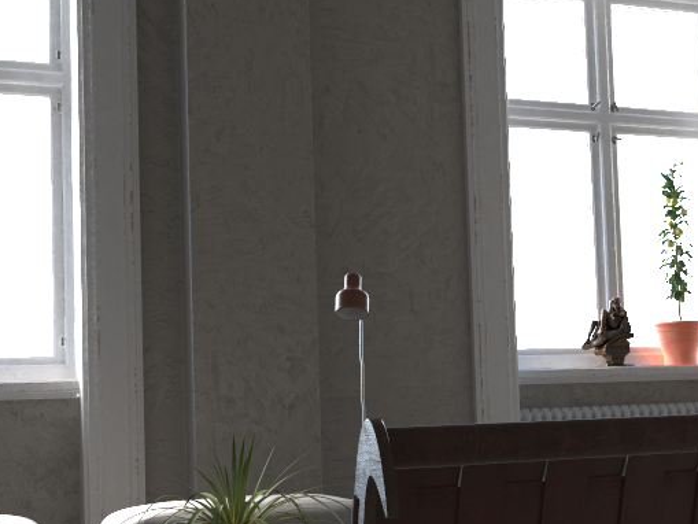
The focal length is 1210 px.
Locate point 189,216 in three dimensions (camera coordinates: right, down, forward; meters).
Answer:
(-0.57, -0.16, 4.60)

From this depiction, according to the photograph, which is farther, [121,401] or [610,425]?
[121,401]

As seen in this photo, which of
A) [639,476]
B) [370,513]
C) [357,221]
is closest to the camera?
[370,513]

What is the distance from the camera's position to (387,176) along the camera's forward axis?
16.5 ft

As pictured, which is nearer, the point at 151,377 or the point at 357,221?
the point at 151,377

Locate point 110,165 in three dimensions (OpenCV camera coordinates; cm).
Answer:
(-87, -35, 472)

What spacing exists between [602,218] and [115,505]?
2.60 metres

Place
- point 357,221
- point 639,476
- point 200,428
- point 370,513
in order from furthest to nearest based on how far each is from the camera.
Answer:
point 357,221 → point 200,428 → point 639,476 → point 370,513

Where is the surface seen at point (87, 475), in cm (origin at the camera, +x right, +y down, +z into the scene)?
(-94, 78, 457)

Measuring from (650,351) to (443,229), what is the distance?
4.44ft

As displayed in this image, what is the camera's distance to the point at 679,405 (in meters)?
5.43

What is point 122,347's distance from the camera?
15.2 ft

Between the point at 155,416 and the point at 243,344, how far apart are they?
43 centimetres

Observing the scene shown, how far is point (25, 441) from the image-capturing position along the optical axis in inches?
187

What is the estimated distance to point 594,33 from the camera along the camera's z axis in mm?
5845

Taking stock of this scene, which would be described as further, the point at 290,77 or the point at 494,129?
the point at 494,129

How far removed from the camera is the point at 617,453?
1.35 m

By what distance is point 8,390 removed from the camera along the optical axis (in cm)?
470

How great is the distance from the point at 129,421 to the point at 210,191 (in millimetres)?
899

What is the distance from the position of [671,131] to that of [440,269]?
1.63 meters

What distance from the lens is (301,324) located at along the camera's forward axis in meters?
4.66

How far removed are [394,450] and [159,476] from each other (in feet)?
11.5

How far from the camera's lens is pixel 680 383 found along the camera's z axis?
218 inches
